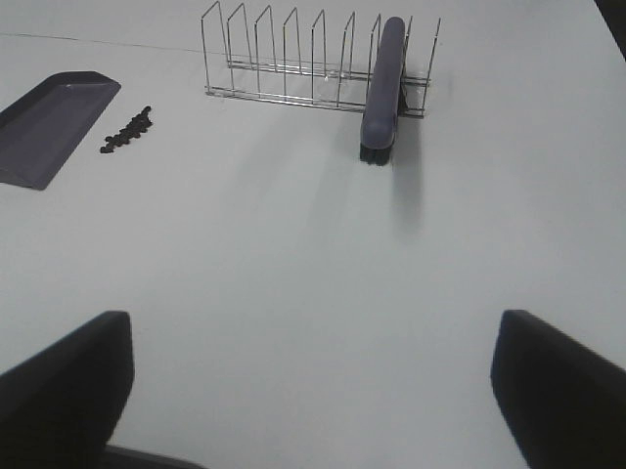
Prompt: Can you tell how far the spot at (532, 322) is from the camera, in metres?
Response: 0.109 m

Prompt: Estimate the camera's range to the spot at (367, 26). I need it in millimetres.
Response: 842 mm

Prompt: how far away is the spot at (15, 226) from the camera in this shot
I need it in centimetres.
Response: 51.2 cm

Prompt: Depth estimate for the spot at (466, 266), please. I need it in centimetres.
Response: 46.9 cm

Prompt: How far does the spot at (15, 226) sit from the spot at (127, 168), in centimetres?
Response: 13.0 cm

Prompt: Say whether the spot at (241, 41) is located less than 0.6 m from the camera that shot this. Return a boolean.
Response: false

